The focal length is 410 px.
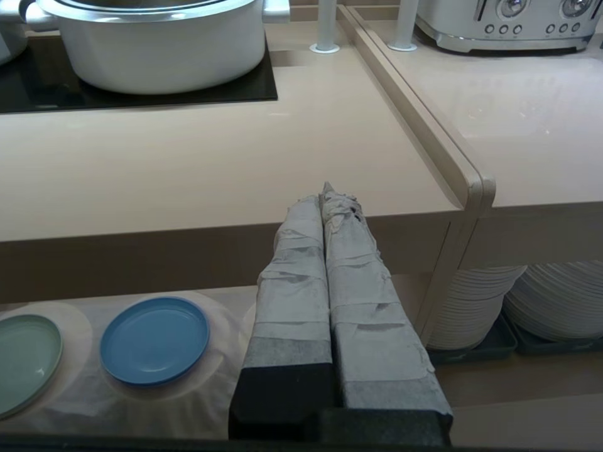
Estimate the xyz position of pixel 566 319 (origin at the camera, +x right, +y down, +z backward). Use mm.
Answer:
(501, 177, -773)

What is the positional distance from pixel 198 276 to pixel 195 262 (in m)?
0.02

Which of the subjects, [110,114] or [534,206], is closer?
[534,206]

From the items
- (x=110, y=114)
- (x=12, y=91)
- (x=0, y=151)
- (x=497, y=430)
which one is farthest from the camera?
(x=497, y=430)

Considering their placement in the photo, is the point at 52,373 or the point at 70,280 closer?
the point at 70,280

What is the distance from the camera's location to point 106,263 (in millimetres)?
382

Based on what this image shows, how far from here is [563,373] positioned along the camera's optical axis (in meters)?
0.79

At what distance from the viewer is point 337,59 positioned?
0.70 metres

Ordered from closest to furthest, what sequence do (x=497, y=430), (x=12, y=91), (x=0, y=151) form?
(x=0, y=151) → (x=12, y=91) → (x=497, y=430)

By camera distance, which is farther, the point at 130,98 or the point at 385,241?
the point at 130,98

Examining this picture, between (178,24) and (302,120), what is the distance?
198 millimetres

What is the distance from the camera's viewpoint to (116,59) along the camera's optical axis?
528 millimetres

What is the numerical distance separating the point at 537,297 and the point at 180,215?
2.340ft

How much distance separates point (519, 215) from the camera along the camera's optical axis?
16.15 inches

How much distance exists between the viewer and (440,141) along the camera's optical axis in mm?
444

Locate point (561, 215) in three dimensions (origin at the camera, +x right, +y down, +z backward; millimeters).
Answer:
(266, -11, -418)

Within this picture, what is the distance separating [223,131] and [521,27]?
553mm

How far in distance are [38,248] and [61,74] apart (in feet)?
1.34

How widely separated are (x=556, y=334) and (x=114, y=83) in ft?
2.96

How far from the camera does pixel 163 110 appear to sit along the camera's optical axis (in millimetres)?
548

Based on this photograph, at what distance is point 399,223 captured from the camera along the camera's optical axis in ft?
1.30

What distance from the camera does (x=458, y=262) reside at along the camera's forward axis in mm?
454

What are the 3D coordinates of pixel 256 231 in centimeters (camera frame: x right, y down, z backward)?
(-4.3, 0.5, -37.9)
